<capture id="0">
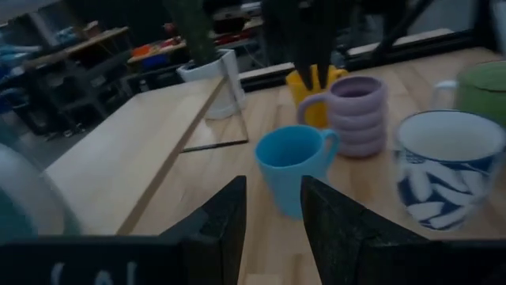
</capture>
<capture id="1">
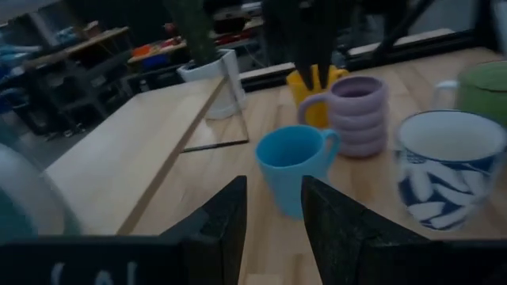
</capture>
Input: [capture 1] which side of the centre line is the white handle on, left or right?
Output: Right
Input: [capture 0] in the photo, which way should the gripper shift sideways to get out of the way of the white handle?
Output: Left
